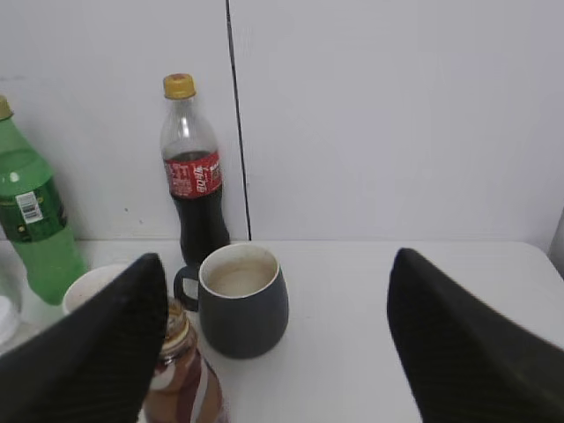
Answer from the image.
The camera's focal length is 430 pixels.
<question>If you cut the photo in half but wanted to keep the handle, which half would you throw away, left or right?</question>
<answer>Right</answer>
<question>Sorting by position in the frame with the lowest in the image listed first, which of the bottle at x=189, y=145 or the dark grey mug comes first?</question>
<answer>The dark grey mug</answer>
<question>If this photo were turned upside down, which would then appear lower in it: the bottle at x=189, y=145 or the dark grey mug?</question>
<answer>The bottle</answer>
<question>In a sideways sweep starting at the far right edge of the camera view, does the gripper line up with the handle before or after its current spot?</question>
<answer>After</answer>
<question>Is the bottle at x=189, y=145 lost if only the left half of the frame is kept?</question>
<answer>No</answer>
